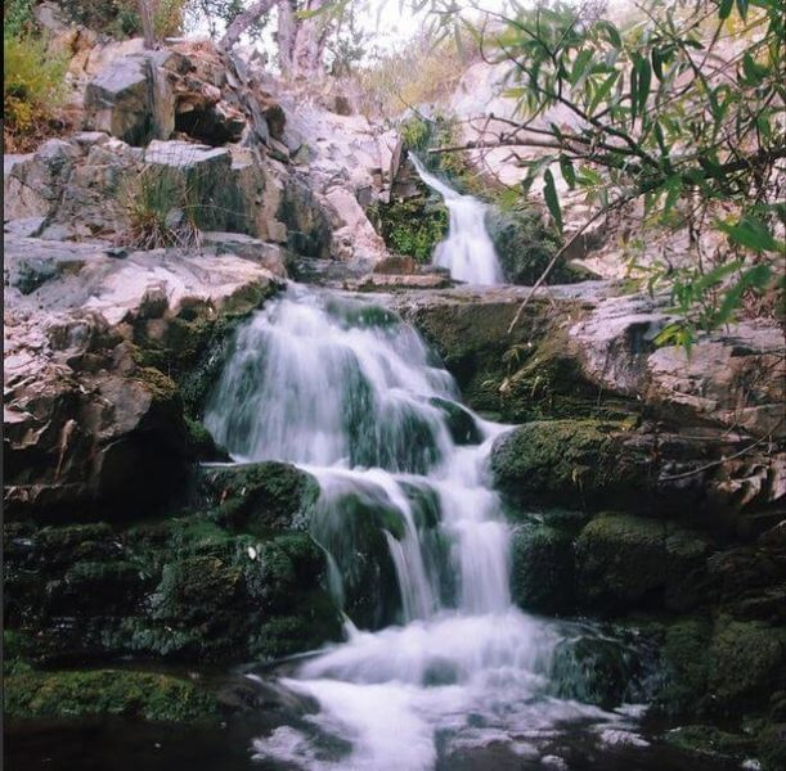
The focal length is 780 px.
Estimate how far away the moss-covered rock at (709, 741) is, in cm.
298.2
